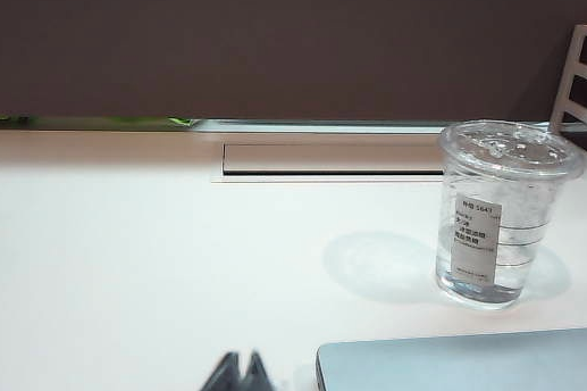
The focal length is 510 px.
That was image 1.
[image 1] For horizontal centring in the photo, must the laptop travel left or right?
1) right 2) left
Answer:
2
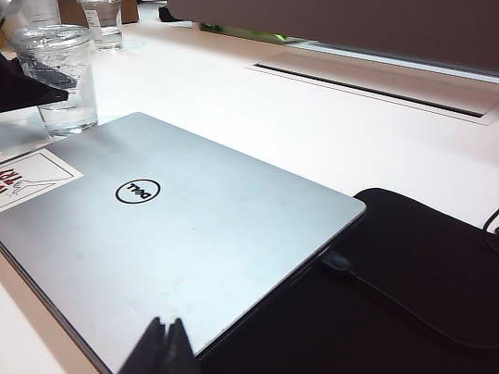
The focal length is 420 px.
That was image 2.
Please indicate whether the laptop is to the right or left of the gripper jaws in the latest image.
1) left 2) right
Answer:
1
